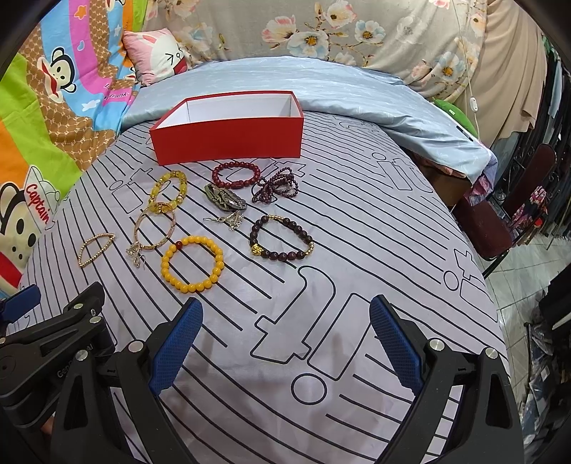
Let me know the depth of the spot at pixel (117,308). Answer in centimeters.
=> The spot at pixel (117,308) has a depth from the camera of 15.5cm.
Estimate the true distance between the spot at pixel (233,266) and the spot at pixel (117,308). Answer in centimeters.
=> Between the spot at pixel (233,266) and the spot at pixel (117,308), the distance is 12.5cm.
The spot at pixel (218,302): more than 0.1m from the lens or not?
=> yes
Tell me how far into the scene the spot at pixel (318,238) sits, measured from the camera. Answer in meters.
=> The depth of the spot at pixel (318,238) is 0.221m.
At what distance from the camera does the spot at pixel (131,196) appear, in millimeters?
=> From the lens, the spot at pixel (131,196) is about 251mm away.
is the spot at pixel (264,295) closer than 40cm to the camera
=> yes
